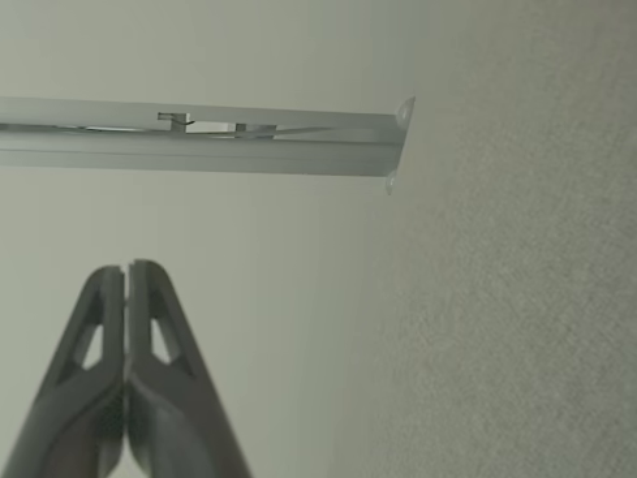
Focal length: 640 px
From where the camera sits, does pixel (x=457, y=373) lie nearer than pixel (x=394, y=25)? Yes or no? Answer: yes
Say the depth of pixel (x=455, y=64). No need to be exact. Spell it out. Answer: thirty-three centimetres
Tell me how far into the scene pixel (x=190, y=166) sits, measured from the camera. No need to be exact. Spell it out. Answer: sixty-nine centimetres
